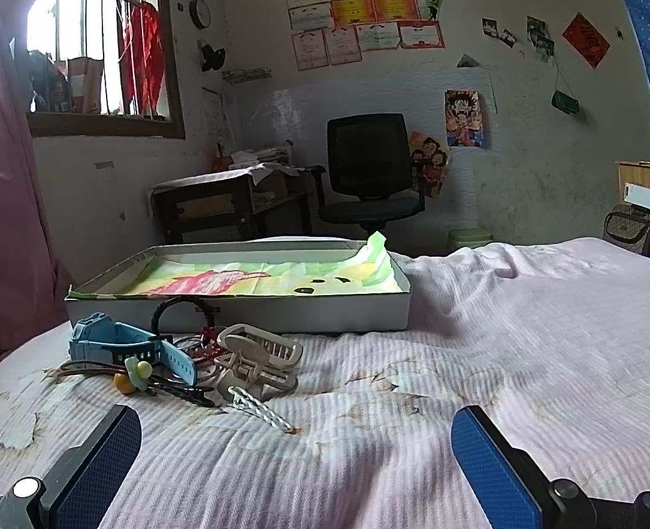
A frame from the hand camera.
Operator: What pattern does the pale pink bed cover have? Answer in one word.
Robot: Striped
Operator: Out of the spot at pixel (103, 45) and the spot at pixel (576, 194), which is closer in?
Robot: Between the spot at pixel (103, 45) and the spot at pixel (576, 194), the one more in the foreground is the spot at pixel (103, 45).
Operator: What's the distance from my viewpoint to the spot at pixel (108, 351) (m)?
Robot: The spot at pixel (108, 351) appears at a camera distance of 0.228 m.
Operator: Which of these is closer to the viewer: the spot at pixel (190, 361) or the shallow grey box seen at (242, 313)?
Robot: Between the spot at pixel (190, 361) and the shallow grey box seen at (242, 313), the lens is nearest to the spot at pixel (190, 361).
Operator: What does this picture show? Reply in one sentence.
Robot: A robot gripper is over a bed that has a shallow box and a small pile of accessories on it, with a chair and a desk farther back in the room.
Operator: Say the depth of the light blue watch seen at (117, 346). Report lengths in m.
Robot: The camera is separated from the light blue watch seen at (117, 346) by 0.231 m.
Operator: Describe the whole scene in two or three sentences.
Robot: A bed with a pale pink cover fills the front of the view, holding a shallow box lined with colourful material and a small pile of items including a light blue watch and a hair clip. Behind it are a black office chair and a cluttered desk near a window. Certificates and pictures are stuck to the wall, and two gripper fingers with blue pads show at the bottom.
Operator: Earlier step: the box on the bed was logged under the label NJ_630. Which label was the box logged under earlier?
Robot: The box was logged under the label NJ_630.
